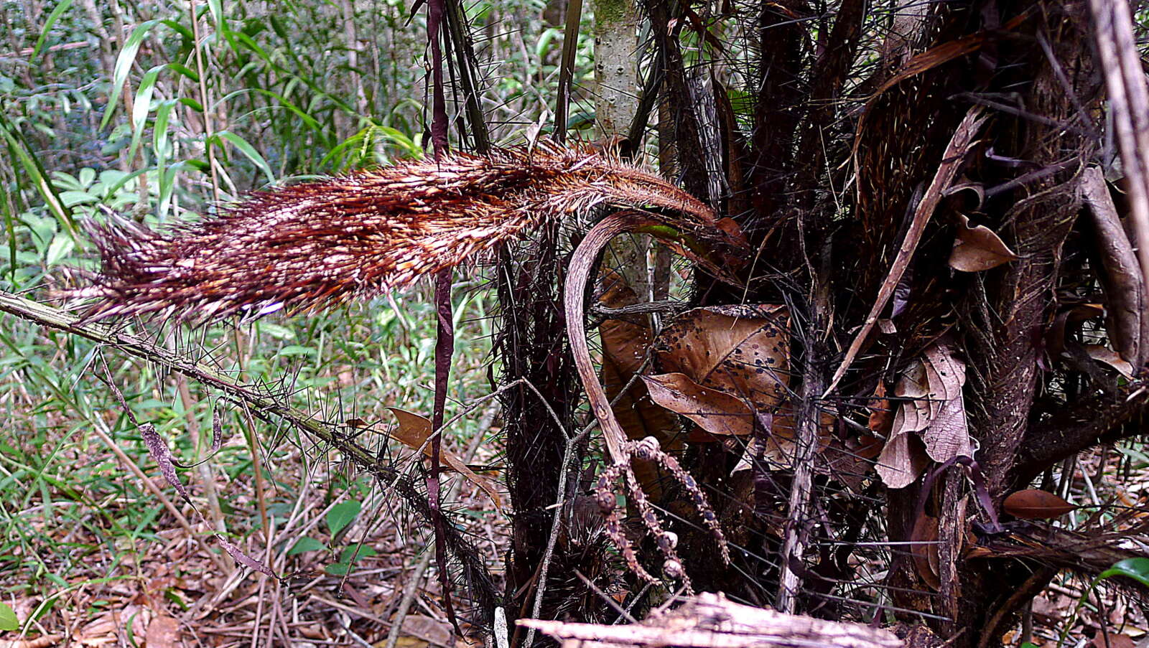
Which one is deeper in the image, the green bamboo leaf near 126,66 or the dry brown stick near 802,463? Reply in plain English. Seen from the camera, of the dry brown stick near 802,463 and the green bamboo leaf near 126,66 the further one is the green bamboo leaf.
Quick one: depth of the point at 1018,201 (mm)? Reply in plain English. The point at 1018,201 lies at roughly 808 millimetres from the camera.
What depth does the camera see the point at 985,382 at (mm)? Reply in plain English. The z-distance from the camera to the point at 985,382 is 859 millimetres.
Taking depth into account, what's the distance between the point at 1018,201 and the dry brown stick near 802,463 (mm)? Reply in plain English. The 3D distance between the point at 1018,201 and the dry brown stick near 802,463 comes to 274 millimetres.
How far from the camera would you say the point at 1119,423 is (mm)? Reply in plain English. Along the camera's viewing axis, the point at 1119,423 is 845 millimetres out.
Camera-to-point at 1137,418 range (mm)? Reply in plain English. The camera sees the point at 1137,418 at a depth of 842 millimetres.
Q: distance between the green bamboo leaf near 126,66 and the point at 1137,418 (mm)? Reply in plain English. The actual distance between the green bamboo leaf near 126,66 and the point at 1137,418 is close to 1299 millimetres.
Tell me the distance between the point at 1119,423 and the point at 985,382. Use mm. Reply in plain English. The real-world distance between the point at 1119,423 and the point at 985,382 is approximately 113 millimetres.
